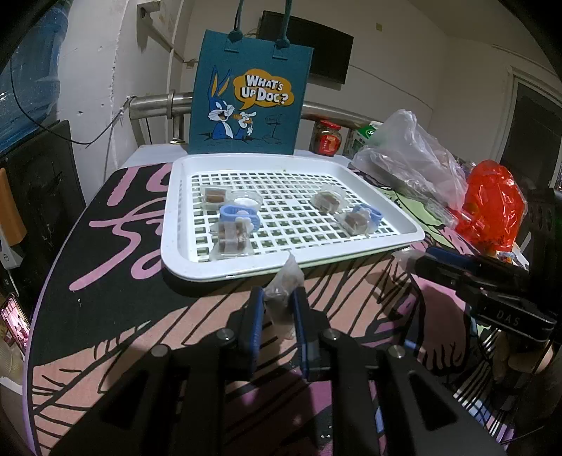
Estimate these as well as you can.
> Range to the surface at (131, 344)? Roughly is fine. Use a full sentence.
The camera's distance to the surface at (131, 344) comes out to 11 centimeters.
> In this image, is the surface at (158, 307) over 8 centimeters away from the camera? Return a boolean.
True
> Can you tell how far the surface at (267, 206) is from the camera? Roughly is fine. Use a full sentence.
Relative to the camera, the surface at (267, 206) sits at a depth of 27 centimeters.
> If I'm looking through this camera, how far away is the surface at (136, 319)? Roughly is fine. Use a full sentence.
The camera sees the surface at (136, 319) at a depth of 13 centimeters.
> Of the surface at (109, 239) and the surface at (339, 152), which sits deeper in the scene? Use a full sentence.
Between the surface at (339, 152) and the surface at (109, 239), the one that lies farther from the camera is the surface at (339, 152).
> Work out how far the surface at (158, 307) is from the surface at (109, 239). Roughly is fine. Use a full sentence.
A string stretched from the surface at (158, 307) to the surface at (109, 239) would measure 11 centimeters.
